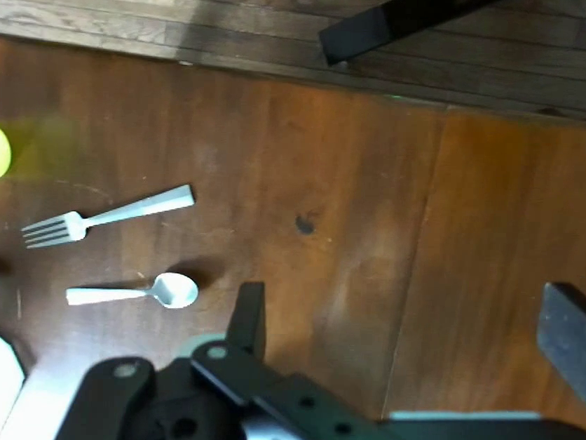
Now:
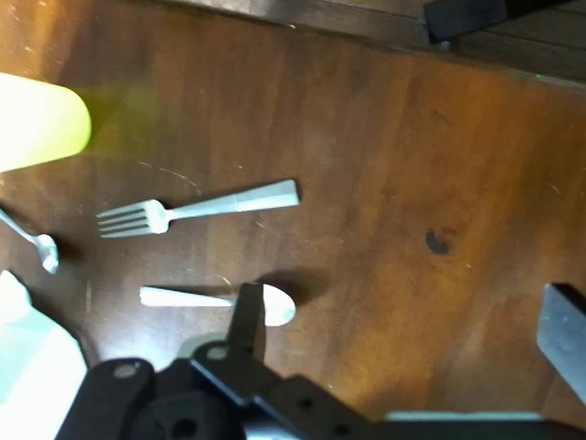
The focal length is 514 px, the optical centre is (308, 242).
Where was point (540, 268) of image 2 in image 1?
[381, 236]
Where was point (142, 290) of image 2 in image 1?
[68, 292]
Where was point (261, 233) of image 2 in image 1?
[166, 231]
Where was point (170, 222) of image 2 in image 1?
[87, 229]
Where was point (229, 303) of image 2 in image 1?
[144, 294]
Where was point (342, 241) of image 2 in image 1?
[232, 231]
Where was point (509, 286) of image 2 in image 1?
[360, 253]
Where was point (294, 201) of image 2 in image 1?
[190, 201]
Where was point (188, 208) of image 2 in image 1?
[102, 215]
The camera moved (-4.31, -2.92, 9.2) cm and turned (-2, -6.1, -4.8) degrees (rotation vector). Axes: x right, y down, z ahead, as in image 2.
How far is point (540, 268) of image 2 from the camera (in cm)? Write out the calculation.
Match in image 1: (381, 236)
Lens distortion: small
Without the rotation = (381, 236) rotated by (2, 6.1, 4.8) degrees = (439, 226)
Parallax in x = 439 − 540 = -101 px
Pixels from centre = 439 − 308 = 131 px
Depth = (focal length × move right − pixels from centre × move ahead) / parallax = (514 × (-4.31) − 131 × 9.2) / (-101) = (-2215.34 − 1205.2) / (-101) = -3420.54 / (-101) = 33.9 cm
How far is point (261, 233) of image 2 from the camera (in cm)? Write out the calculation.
Match in image 1: (166, 231)
Lens distortion: small
Without the rotation = (166, 231) rotated by (2, 6.1, 4.8) degrees = (225, 204)
Parallax in x = 225 − 261 = -36 px
Pixels from centre = 225 − 308 = -83 px
Depth = (focal length × move right − pixels from centre × move ahead) / parallax = (514 × (-4.31) − (-83) × 9.2) / (-36) = (-2215.34 − (-763.6)) / (-36) = -1451.74 / (-36) = 40.3 cm
